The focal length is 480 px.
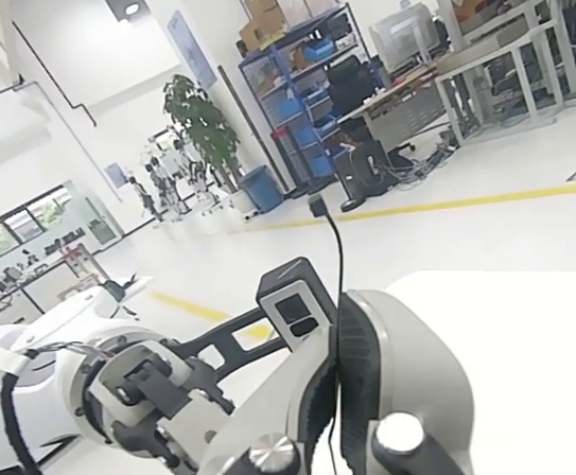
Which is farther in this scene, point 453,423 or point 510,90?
point 510,90

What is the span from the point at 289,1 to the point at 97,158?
3483 millimetres

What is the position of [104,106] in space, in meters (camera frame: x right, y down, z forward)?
(-2.364, -1.615, 6.915)

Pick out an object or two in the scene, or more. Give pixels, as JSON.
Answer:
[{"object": "zip tie", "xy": [341, 279]}]

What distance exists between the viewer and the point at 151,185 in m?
6.84

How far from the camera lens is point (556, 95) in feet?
11.90

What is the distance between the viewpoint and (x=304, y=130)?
195.93 inches

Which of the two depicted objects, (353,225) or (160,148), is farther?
(160,148)

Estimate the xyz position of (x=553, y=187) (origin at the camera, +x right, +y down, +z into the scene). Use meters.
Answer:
(1.456, -0.258, 2.526)

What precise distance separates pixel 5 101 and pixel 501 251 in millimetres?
6792

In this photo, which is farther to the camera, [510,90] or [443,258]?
[510,90]

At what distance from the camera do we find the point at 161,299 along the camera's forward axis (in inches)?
176.78

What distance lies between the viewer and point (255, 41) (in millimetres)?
4836

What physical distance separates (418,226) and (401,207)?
52.9cm

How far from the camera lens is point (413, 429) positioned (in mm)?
78

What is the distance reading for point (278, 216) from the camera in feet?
16.58

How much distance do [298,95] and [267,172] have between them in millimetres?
917

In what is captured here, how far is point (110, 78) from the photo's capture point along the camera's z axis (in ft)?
22.94
